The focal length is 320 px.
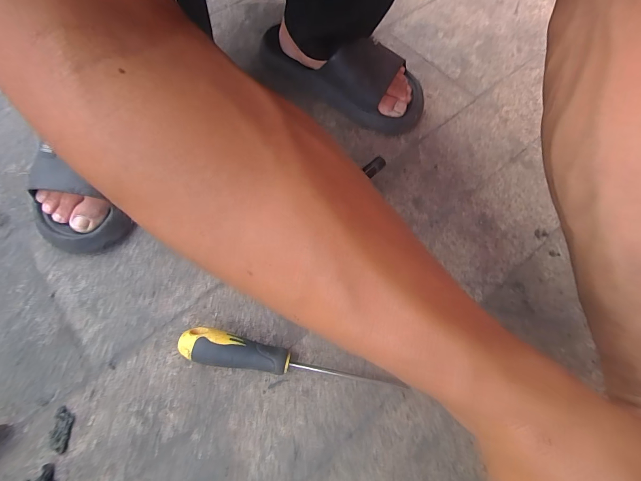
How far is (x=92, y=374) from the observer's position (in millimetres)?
318

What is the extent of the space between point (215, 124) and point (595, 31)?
20.1 cm

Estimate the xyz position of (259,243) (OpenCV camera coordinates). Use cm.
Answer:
(-2.2, 0.1, 11.6)

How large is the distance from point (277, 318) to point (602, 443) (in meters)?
0.276

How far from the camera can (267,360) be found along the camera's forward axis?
1.002 ft

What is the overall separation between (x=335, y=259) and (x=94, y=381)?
1.084 feet

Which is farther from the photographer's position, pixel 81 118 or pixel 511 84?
pixel 511 84

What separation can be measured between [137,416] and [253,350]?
0.127m

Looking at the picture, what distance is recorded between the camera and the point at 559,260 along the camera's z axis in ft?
1.241

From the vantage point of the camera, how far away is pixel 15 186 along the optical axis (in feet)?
1.290

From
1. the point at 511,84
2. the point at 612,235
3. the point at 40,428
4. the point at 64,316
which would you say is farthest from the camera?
the point at 511,84

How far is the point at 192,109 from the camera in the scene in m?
0.111

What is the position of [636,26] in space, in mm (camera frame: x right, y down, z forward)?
(151, -102, 153)

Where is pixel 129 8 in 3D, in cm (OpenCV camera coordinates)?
(-6.6, -8.0, 11.0)

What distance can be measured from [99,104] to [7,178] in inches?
17.09

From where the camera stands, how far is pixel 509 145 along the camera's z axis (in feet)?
1.447

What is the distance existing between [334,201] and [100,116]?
81mm

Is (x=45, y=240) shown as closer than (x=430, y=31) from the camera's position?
Yes

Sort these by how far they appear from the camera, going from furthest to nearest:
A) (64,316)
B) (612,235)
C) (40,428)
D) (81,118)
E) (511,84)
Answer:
(511,84), (64,316), (40,428), (612,235), (81,118)

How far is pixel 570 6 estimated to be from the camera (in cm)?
17.8

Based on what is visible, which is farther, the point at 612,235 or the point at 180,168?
the point at 612,235

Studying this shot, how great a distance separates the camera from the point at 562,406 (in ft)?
0.373

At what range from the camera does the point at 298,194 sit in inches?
4.50
